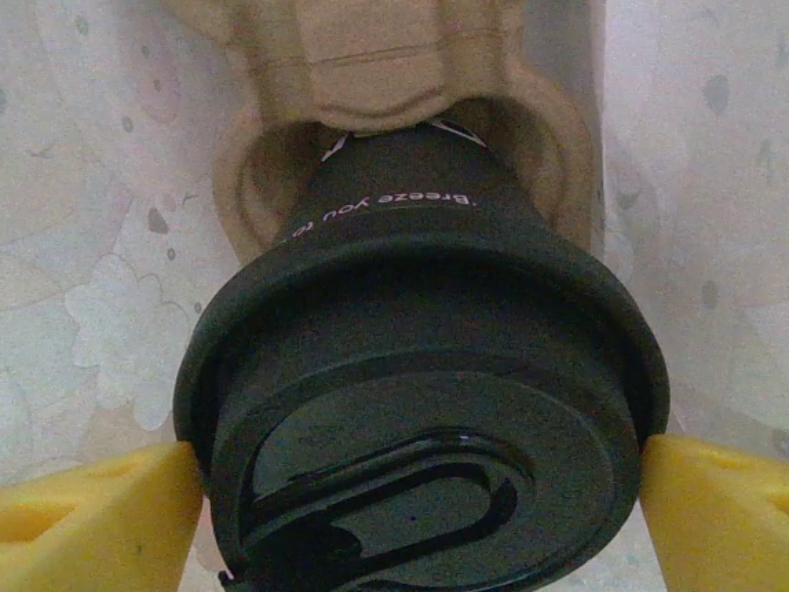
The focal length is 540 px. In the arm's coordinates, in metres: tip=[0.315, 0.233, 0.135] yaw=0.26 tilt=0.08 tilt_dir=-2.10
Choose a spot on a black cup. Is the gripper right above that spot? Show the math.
Black cup: at (420, 393)
Where the gripper would land: (421, 465)
Offset right in the picture ≈ 0.001 m
Offset up in the picture ≈ 0.027 m
Picture right, in the arm's axes = (cos(yaw), sin(yaw)) = (cos(0.26), sin(0.26)) = (0.966, 0.257)
Picture up, in the arm's axes = (-sin(yaw), cos(yaw)) = (-0.257, 0.966)
Move = offset right × picture right + offset up × picture up = 0.001 × (0.966, 0.257) + 0.027 × (-0.257, 0.966) = (-0.006, 0.026) m
New position = tip + move = (0.315, 0.233) + (-0.006, 0.026) = (0.309, 0.259) m
Distance to move = √((-0.006)² + 0.026²) = 0.027 m
Lined up (within 0.02 m)? 0.027 ≥ 0.02, so no
